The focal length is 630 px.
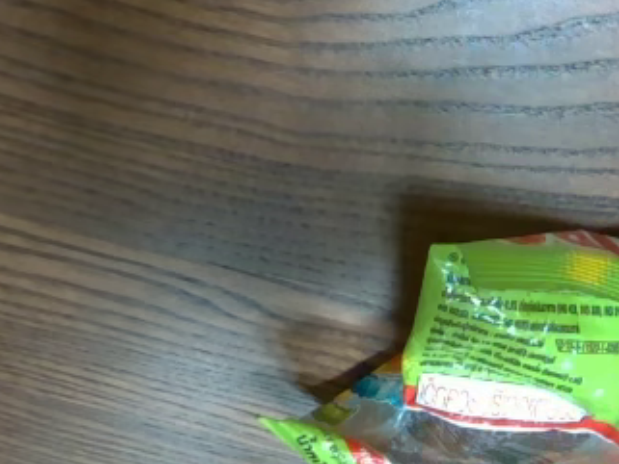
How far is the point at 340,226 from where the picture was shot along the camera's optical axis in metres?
0.207

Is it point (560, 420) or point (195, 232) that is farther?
point (195, 232)

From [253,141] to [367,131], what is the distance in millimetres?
36

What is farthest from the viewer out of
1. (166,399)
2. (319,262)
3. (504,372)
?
(166,399)

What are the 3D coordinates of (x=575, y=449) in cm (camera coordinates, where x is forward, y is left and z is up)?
(18.8, -8.1, -6.6)

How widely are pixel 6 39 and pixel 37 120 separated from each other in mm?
25

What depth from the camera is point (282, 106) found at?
194mm

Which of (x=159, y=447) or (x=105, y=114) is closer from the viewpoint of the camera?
(x=105, y=114)

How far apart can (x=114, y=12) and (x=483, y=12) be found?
0.107m

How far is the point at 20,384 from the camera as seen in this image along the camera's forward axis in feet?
0.779

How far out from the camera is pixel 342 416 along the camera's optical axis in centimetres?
20.8

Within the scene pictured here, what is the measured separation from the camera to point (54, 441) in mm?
247

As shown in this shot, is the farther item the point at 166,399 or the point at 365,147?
the point at 166,399

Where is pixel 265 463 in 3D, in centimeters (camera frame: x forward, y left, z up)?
(24.4, 1.8, -9.2)

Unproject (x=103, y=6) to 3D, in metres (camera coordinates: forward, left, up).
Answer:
(0.186, 0.061, 0.066)

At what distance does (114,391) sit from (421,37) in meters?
0.167

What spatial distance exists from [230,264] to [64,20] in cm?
9.1

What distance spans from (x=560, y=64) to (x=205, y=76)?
0.105 metres

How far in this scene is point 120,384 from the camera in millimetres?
235

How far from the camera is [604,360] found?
16.0 cm

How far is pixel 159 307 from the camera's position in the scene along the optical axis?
8.71 inches

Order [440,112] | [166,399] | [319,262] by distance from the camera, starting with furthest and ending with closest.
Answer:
[166,399] > [319,262] > [440,112]

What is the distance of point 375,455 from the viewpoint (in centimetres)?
19.4
